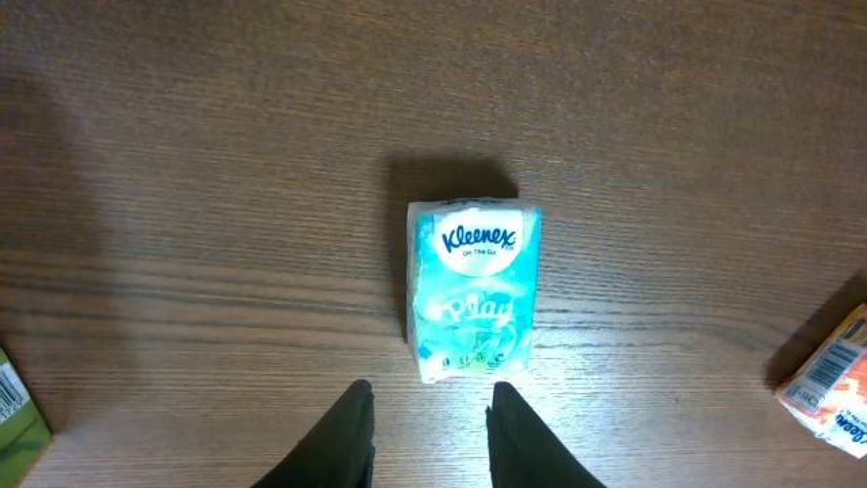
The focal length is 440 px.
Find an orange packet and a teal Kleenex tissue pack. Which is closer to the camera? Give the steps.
Orange packet: pixel (829, 380), depth ≈ 24.4 cm
Teal Kleenex tissue pack: pixel (473, 288), depth ≈ 17.8 cm
Depths: 17.8 < 24.4
Answer: teal Kleenex tissue pack
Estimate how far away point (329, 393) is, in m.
0.22
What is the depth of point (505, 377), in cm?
23.1
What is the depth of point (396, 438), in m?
0.23
